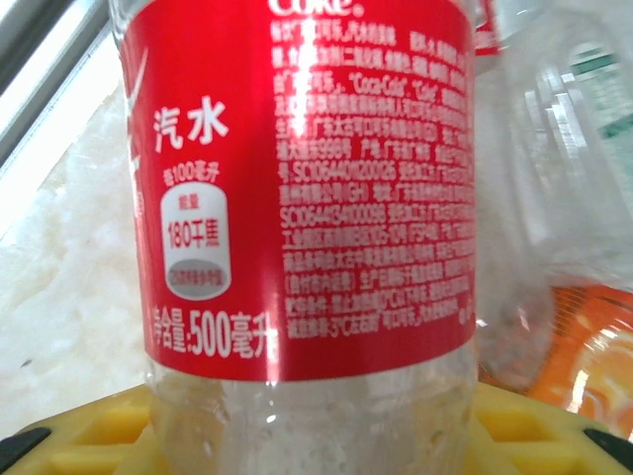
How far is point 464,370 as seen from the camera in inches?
2.79

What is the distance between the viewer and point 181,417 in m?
0.061

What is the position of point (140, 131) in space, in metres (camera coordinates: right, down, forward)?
(-0.029, -0.018, 0.063)

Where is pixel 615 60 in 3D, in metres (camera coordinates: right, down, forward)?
(0.117, -0.071, 0.151)

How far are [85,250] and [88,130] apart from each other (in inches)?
1.75

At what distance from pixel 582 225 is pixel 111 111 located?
181 millimetres

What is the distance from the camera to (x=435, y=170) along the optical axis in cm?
6.3

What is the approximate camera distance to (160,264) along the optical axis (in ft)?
0.205

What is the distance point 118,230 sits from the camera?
146 mm

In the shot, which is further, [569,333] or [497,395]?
[569,333]

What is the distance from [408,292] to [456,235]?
1.5 centimetres

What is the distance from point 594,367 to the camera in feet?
0.501

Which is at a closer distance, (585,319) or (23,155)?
(23,155)

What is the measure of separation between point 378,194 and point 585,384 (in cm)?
14.9

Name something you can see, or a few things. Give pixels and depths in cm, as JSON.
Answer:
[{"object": "red-labelled bottle", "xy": [297, 198], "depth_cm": 5.5}]

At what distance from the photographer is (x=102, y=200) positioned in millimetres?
144

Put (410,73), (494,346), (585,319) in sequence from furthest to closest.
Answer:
(494,346) > (585,319) > (410,73)

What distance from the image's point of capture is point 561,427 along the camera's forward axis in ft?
0.210
